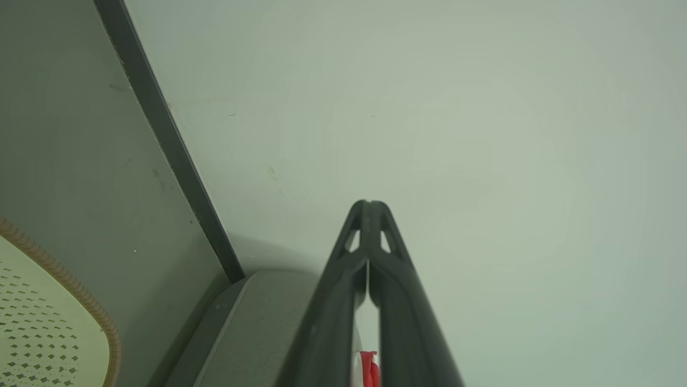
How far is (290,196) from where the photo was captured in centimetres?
67.5

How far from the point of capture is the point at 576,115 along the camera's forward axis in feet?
1.61

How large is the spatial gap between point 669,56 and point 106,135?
890 mm

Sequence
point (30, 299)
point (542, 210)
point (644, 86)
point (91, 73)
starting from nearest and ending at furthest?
point (30, 299)
point (644, 86)
point (91, 73)
point (542, 210)

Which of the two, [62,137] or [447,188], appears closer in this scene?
[62,137]

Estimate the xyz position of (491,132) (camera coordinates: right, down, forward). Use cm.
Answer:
(25.8, -10.6, 53.5)

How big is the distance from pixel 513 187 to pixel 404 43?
1.090ft

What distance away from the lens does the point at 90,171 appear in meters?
0.52

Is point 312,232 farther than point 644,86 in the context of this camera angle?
Yes

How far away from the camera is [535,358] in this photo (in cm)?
84.8

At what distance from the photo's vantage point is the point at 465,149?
1.839 ft

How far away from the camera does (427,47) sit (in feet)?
1.59

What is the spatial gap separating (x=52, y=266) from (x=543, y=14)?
67.1cm

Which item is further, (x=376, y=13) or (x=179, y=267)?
(x=179, y=267)

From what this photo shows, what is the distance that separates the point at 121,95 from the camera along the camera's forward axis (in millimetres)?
566

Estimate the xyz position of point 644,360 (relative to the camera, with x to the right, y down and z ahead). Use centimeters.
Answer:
(84.2, 46.9, 77.6)

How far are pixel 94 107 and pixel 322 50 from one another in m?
0.38

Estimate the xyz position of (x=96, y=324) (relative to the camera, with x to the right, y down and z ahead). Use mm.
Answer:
(-290, 154, 379)

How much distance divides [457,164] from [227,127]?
0.43 metres

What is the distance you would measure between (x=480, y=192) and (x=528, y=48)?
0.856 ft

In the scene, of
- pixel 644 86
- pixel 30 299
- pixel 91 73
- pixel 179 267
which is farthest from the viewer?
pixel 179 267

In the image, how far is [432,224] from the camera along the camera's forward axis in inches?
25.94

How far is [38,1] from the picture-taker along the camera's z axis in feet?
1.43
